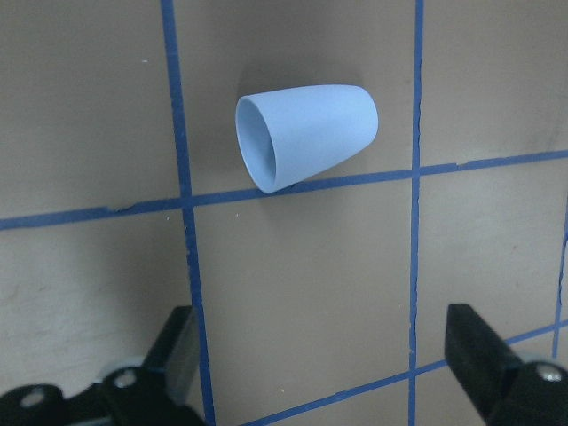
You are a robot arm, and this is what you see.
(1) The gripper should point straight at the cup. How far must it move in each in-plane direction (cm)? Use signs: + is right and down.
Solution: [-1.1, -6.5]
(2) Depth of the cup from the viewer (cm)?
Solution: 30.7
